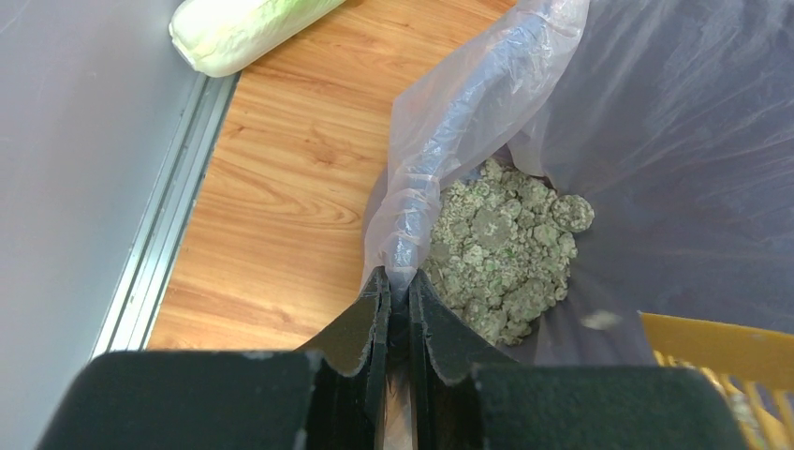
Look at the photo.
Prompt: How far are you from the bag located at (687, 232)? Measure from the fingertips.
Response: 0.231 m

